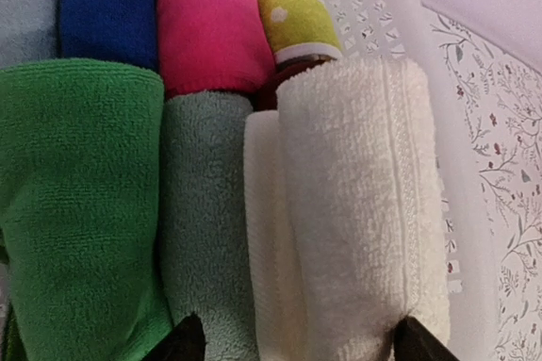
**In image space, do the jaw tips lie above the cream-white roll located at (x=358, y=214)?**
No.

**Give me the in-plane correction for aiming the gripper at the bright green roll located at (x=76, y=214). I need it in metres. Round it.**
It needs 0.07 m left and 0.04 m up.

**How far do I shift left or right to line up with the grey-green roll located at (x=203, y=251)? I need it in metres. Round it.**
Best guess: 0.04 m left.

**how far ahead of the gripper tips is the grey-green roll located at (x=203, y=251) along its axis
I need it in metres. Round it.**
0.03 m.

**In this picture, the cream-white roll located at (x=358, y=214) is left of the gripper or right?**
Right, that's it.

